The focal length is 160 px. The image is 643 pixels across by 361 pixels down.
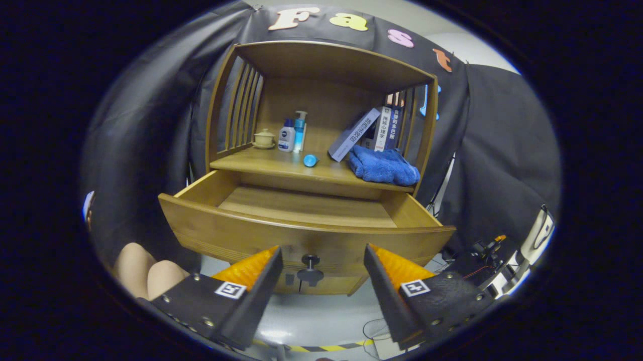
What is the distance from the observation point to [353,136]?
519mm

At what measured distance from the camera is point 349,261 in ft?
0.778

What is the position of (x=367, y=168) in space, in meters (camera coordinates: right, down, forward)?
(0.101, -0.050, 0.375)

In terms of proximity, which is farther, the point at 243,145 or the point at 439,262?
the point at 439,262

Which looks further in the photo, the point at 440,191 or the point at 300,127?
the point at 440,191

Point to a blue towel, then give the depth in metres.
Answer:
(384, 166), 0.375 metres

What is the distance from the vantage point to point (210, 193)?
324 millimetres

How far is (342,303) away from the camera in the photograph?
0.614m

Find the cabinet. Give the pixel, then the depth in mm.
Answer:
[281,165], 428 mm

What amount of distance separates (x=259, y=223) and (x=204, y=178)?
22.6 cm

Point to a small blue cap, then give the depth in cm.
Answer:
[310,160], 43.6 cm

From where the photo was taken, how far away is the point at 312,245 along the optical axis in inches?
8.47

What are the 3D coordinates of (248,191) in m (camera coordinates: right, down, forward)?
(-0.227, 0.016, 0.460)

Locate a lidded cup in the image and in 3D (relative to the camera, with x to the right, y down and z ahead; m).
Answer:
(263, 138), at (-0.225, -0.207, 0.561)

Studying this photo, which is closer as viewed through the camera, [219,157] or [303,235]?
[303,235]

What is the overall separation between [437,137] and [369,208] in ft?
2.366

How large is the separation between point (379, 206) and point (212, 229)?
1.571ft

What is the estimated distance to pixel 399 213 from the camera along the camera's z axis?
0.418m

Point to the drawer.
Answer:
(301, 220)

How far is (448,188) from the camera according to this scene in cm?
92.3

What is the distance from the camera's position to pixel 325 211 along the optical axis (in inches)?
17.66

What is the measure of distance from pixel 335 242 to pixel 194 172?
0.851 metres
